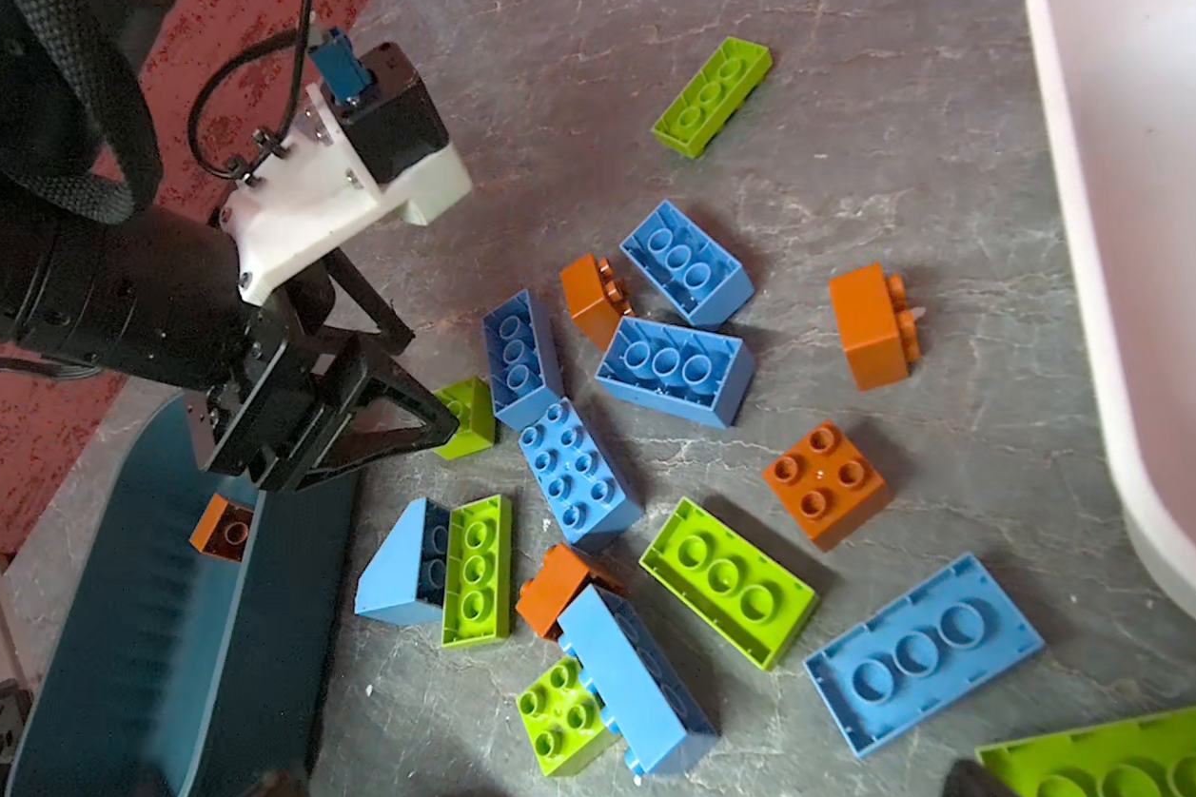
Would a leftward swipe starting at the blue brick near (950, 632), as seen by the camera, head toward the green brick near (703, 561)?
yes

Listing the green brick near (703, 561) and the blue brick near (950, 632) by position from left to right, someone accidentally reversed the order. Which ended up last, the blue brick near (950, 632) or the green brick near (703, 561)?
the green brick

